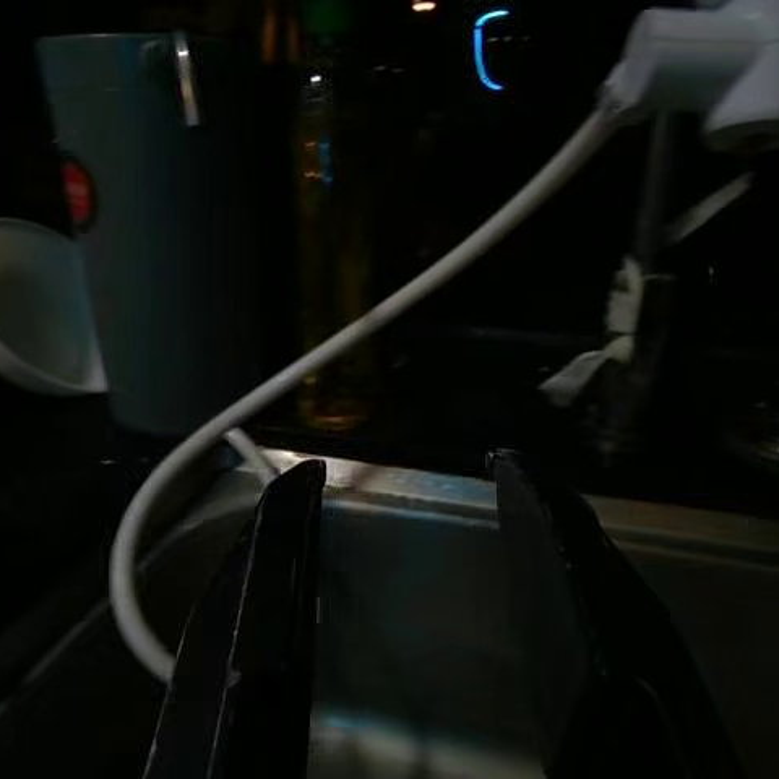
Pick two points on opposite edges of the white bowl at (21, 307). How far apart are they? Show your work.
Physical size ≈ 13.1 cm
Endpoints: (2, 218), (40, 392)
Size in the image = √((40 − 2)² + (392 − 218)²) = 178 px
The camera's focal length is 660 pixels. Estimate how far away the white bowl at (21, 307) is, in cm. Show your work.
Distance from the camera = focal length × physical size ÷ size in the image = 660 × 13.1 ÷ 178 = 48.6 cm
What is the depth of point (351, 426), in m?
0.46
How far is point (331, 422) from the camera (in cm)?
45.3
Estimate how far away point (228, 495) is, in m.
0.42
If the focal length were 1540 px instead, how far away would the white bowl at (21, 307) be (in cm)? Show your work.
Distance from the camera = focal length × physical size ÷ size in the image = 1540 × 13.1 ÷ 178 = 113.3 cm
